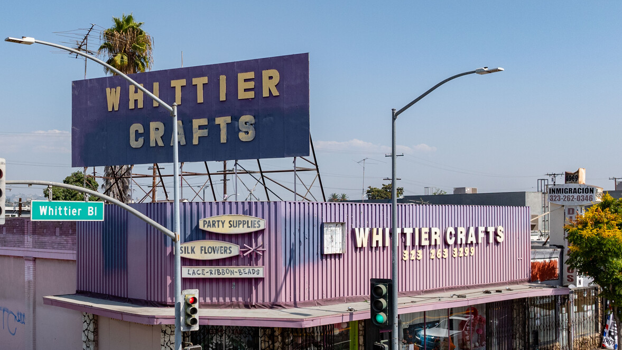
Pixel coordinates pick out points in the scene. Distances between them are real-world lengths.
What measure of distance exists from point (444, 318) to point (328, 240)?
578 centimetres

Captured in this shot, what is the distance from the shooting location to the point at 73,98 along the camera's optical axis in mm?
24838

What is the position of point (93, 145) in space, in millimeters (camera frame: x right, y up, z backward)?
(-8344, 1151, -24425)

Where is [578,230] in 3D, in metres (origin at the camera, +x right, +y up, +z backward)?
(9.56, -2.04, -24.64)

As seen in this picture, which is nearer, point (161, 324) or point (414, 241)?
point (161, 324)

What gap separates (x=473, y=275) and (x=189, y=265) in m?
11.3

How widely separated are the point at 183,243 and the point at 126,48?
1848cm

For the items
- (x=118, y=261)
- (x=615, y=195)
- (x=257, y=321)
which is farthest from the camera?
(x=615, y=195)

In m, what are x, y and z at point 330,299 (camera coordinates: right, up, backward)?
(0.56, -3.66, -19.20)

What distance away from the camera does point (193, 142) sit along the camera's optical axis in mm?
22787

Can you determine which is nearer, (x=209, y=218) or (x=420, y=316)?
(x=209, y=218)

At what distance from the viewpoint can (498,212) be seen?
2552 cm

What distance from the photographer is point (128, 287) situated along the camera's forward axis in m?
18.9

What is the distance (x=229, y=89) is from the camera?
22335 millimetres

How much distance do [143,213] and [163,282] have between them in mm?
2221

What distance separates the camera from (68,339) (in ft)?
71.3

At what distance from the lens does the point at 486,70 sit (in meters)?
15.9

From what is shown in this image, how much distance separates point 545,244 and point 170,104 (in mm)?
18097

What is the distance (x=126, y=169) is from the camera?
85.9ft

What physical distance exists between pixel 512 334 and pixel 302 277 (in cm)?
1053

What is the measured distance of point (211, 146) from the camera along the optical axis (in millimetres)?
22551

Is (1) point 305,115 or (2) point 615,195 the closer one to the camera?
(1) point 305,115

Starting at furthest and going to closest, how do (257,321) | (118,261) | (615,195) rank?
(615,195) → (118,261) → (257,321)
